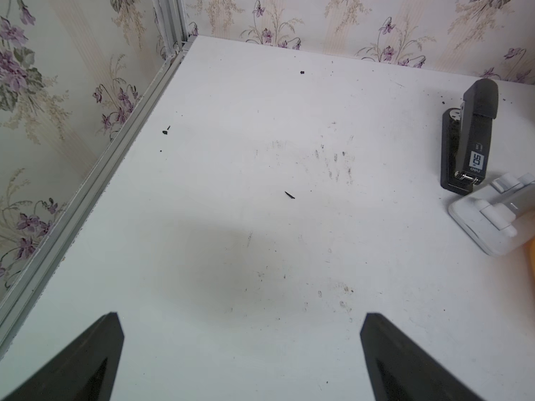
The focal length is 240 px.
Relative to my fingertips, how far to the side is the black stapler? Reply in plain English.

27.5 cm right, approximately.

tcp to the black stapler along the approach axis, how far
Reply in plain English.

The black stapler is 24.3 cm ahead.

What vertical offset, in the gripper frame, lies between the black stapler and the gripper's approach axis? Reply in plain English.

1.8 cm up relative to the gripper axis.

